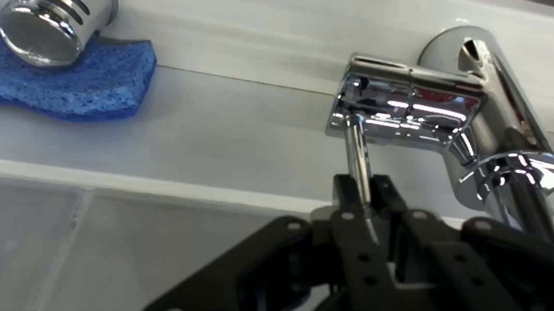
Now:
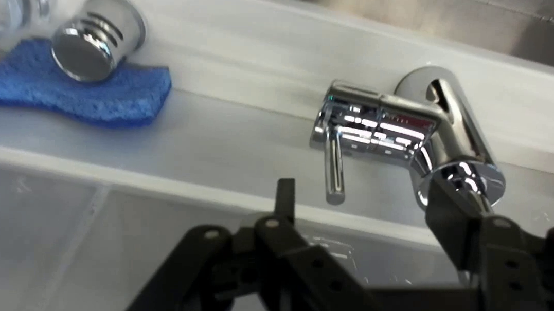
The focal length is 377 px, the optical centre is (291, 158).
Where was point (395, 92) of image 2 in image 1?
[421, 59]
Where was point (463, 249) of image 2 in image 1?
on the gripper
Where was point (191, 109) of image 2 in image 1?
[182, 90]
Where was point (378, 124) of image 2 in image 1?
[410, 106]
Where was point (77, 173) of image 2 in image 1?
[53, 180]
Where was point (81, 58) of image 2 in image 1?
[39, 42]
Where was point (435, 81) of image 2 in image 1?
[469, 43]
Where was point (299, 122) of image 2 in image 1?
[311, 97]
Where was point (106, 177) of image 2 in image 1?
[88, 183]
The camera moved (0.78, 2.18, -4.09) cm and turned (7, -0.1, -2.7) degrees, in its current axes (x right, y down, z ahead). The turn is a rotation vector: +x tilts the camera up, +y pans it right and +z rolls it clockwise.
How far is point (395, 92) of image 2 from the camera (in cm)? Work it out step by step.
Same point in image 1: (421, 59)
Lens distortion: small
With the camera's turn undone = (421, 59) rotated by (-7, 0.1, 2.7) degrees = (422, 113)
Disparity in x = 422 - 395 = 27 px
Pixels from centre = 422 - 291 = 131 px
Depth = (focal length * move right - pixels from centre * move ahead) / disparity = (377 * 0.78 - 131 * (-4.09)) / 27 = (294.06 - (-535.79)) / 27 = 829.85 / 27 = 30.7 cm
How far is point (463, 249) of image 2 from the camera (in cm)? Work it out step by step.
Same point in image 1: it moves with the camera, so can't triangulate
Depth ≈ 13.3 cm
